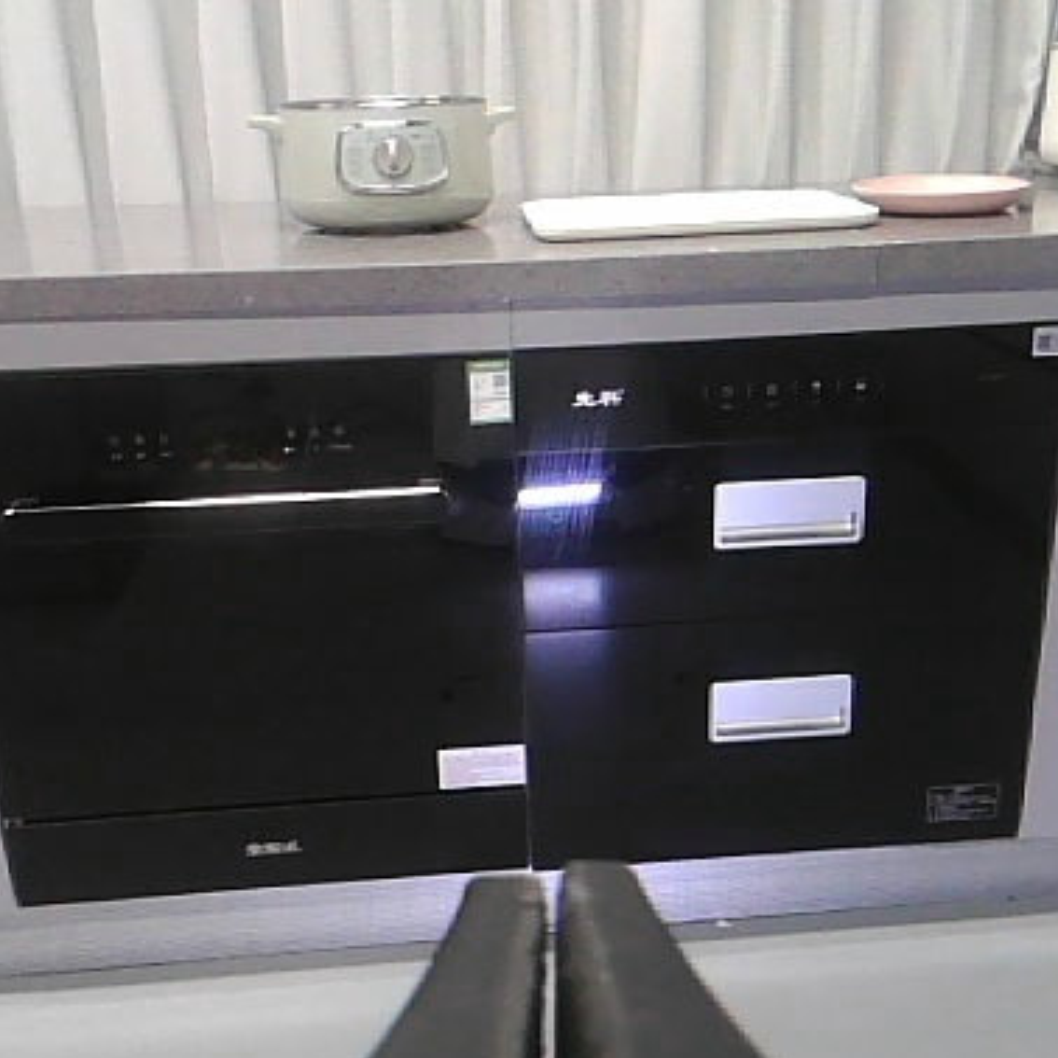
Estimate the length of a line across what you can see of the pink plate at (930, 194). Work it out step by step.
Actual size ≈ 17.9 cm
Endpoints: (857, 194), (1023, 194)
Size in pixels = 1023 - 857 = 166 px
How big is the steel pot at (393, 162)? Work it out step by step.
Actual size ≈ 24.1 cm
Endpoints: (275, 162), (491, 162)
Size in pixels = 491 - 275 = 216 px
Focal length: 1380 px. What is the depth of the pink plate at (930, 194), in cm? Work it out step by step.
Depth = focal length * actual size / size in pixels = 1380 * 17.9 / 166 = 148.8 cm
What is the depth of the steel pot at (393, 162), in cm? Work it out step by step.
Depth = focal length * actual size / size in pixels = 1380 * 24.1 / 216 = 154.0 cm
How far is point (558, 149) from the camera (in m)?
1.948
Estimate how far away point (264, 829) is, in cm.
158.8
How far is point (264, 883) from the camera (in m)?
1.618
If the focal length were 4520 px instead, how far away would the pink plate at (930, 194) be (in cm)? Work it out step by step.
Depth = focal length * actual size / size in pixels = 4520 * 17.9 / 166 = 487.4 cm
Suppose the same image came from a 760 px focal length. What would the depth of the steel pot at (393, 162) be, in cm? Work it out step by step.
Depth = focal length * actual size / size in pixels = 760 * 24.1 / 216 = 84.8 cm
